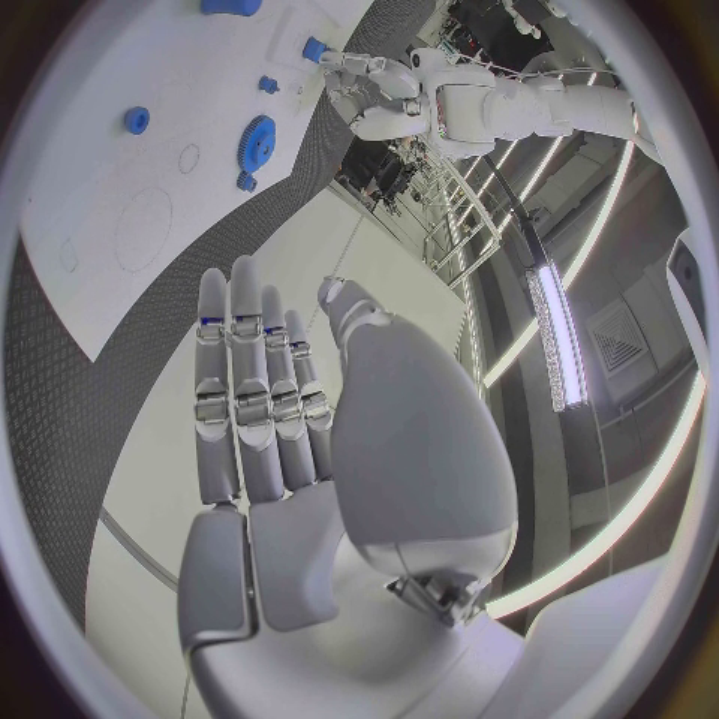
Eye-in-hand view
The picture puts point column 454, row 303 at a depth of 4.2 ft.
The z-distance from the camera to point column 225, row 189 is 0.6 ft.
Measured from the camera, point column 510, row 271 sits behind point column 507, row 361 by 2.3 ft.
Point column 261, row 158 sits 0.6 ft from the camera.
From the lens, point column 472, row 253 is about 8.7 ft away.
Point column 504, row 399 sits 6.1 ft from the camera.
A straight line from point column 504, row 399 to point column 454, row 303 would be 4.4 ft long.
